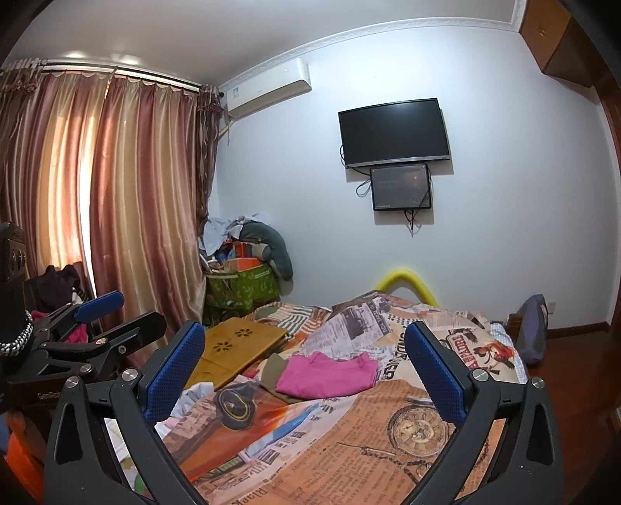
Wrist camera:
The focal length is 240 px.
If you stretched a string from pixel 310,89 straight to pixel 297,337, how long would it be?
[A] 93 centimetres
[B] 730 centimetres
[C] 184 centimetres
[D] 367 centimetres
=> C
What's the z-distance of pixel 265,76 from the camera?
[A] 692 centimetres
[B] 336 centimetres
[C] 163 centimetres
=> C
Which one's nearer, pixel 297,337 or pixel 310,89?
[A] pixel 310,89
[B] pixel 297,337
=> B
How far is pixel 485,251 from me, looking through this camera?
[A] 63 centimetres
[B] 126 centimetres
=> B
What's the range from the camera to pixel 148,80?
[A] 135 centimetres
[B] 82 centimetres
[C] 50 centimetres
[D] 30 centimetres
=> A
